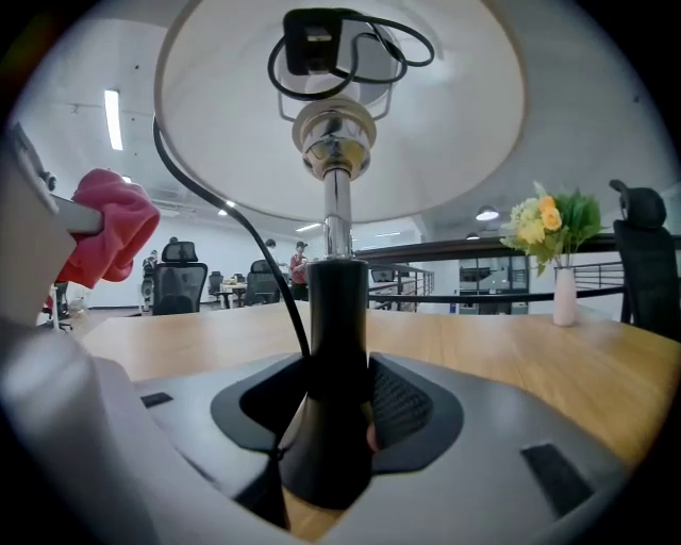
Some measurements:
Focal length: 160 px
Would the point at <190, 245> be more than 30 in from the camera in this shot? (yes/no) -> yes
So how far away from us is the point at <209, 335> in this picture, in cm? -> 29.0 cm
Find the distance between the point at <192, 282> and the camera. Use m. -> 1.026 m
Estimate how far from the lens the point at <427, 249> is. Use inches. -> 24.7 in
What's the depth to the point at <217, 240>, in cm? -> 442.8 cm
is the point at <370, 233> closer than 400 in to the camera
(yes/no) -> yes
